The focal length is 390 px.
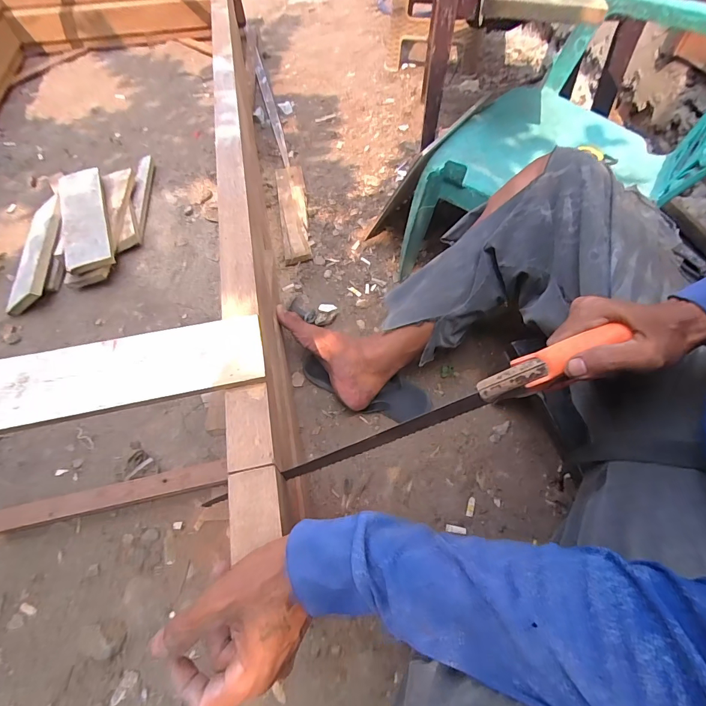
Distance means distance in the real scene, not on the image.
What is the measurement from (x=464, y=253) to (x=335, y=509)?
18.09 inches

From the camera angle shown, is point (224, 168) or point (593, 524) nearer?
point (593, 524)

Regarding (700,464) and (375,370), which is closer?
(700,464)

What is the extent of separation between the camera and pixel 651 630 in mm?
204

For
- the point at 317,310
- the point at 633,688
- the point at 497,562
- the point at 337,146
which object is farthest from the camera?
the point at 337,146

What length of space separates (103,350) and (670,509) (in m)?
0.574

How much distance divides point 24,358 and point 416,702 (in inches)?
19.27

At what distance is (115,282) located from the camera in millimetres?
868

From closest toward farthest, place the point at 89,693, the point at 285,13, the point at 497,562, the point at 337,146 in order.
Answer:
the point at 497,562 < the point at 89,693 < the point at 337,146 < the point at 285,13

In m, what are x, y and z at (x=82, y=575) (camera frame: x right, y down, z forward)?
(-0.403, 0.331, 0.596)

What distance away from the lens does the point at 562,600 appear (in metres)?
0.226

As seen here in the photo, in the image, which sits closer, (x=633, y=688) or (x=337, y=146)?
(x=633, y=688)

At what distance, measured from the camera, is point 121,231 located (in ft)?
2.921

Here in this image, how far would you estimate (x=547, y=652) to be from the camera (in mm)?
216

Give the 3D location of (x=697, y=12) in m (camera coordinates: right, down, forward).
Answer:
(0.556, -0.549, 0.593)

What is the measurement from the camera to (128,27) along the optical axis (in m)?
1.294

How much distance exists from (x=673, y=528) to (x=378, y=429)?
0.453 m

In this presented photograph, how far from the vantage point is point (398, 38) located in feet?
4.014

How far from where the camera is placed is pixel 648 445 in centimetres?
34.9

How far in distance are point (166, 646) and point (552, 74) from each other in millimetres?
1082

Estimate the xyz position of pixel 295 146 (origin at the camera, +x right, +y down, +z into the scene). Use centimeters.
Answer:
(-16.9, -61.1, 112.5)

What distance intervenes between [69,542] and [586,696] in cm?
70.8

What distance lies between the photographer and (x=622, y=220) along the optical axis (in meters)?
0.474
